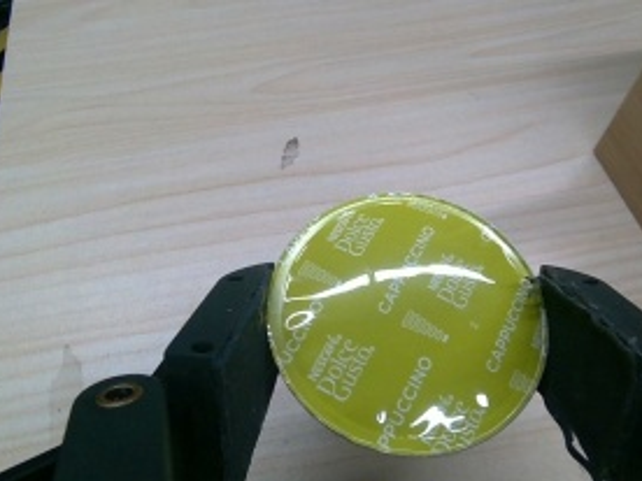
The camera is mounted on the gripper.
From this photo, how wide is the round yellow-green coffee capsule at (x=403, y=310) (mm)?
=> Roughly 47 millimeters.
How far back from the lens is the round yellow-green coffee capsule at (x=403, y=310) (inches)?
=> Maybe 3.3 inches.
